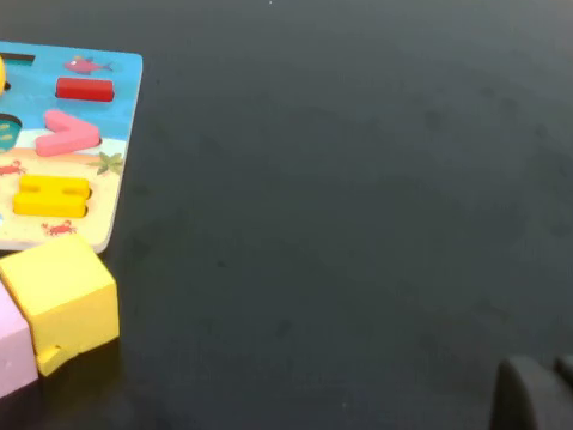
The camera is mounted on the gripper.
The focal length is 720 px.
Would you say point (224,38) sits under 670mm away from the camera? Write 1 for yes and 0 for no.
1

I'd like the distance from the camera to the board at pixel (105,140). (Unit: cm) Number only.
39

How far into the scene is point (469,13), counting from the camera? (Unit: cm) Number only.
56

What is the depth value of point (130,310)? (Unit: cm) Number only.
31

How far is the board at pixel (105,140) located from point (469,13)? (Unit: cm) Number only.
32

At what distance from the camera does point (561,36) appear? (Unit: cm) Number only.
55

